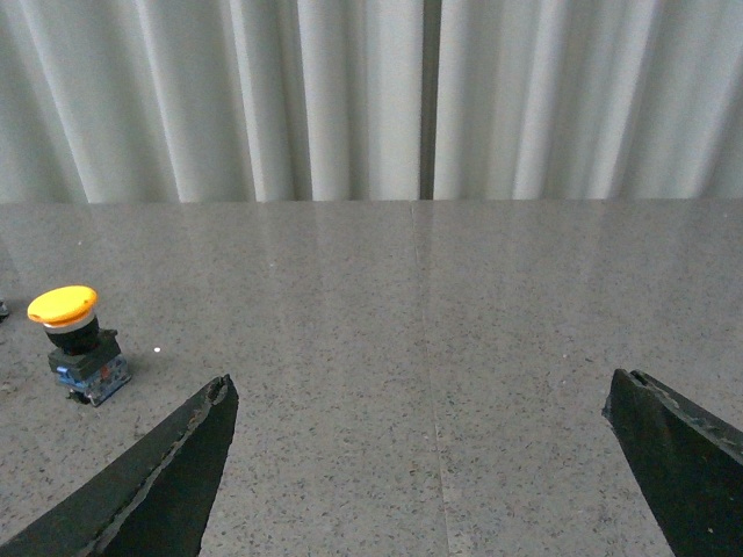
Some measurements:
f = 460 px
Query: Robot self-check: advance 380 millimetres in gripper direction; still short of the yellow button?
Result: No.
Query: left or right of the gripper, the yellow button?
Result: Left.
